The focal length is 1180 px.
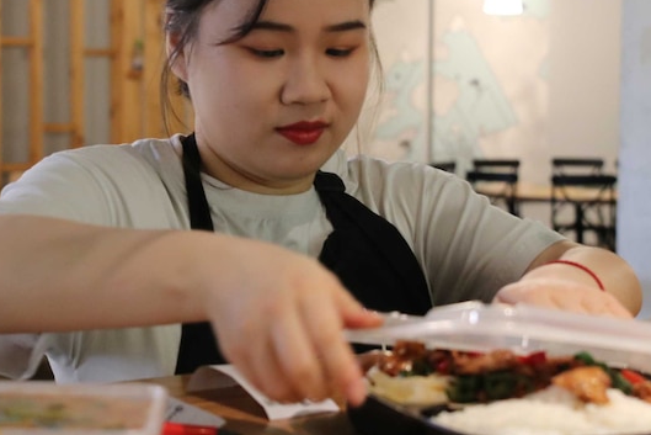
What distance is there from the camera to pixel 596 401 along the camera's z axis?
106 centimetres

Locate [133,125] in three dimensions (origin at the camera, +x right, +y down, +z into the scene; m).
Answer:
(-1.41, -0.68, 8.67)

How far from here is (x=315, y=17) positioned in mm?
1585

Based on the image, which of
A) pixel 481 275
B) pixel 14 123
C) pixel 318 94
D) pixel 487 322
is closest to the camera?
pixel 487 322

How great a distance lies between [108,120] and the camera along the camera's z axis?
896 cm

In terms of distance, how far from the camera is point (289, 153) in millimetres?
1674

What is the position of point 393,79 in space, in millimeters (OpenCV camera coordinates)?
(474, -965, 8243)

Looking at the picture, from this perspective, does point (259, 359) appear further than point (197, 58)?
No

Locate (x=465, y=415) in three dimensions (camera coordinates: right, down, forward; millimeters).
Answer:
(126, 177, 1062)

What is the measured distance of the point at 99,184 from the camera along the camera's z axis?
168cm

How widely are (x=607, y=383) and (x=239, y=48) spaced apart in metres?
0.71

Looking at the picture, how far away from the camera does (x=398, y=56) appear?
27.1ft

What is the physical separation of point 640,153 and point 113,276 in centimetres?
430

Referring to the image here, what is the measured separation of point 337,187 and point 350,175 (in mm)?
111

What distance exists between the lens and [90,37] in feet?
28.9

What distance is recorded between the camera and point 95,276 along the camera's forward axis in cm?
115

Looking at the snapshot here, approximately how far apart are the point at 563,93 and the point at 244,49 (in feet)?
26.2

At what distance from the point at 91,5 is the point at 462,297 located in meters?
7.22

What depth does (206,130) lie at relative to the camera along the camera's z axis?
175 cm

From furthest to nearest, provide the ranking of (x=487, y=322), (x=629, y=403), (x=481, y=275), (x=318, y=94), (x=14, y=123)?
(x=14, y=123), (x=481, y=275), (x=318, y=94), (x=629, y=403), (x=487, y=322)

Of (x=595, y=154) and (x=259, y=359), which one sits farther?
(x=595, y=154)

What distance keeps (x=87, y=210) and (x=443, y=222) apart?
665mm

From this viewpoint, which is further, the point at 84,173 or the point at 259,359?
the point at 84,173
